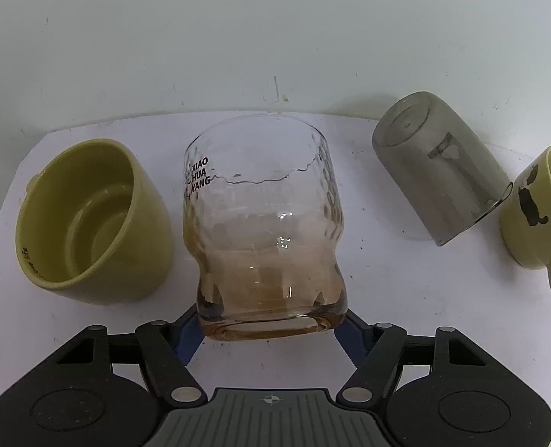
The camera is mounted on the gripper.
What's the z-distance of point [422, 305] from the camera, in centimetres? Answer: 16.9 centimetres
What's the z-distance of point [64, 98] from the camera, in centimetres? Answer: 18.9 centimetres
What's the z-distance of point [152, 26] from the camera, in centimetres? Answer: 14.7 centimetres
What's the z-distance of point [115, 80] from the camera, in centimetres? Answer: 18.5 centimetres
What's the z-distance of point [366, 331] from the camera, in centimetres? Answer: 10.3 centimetres
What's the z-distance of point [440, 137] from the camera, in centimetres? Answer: 15.3 centimetres
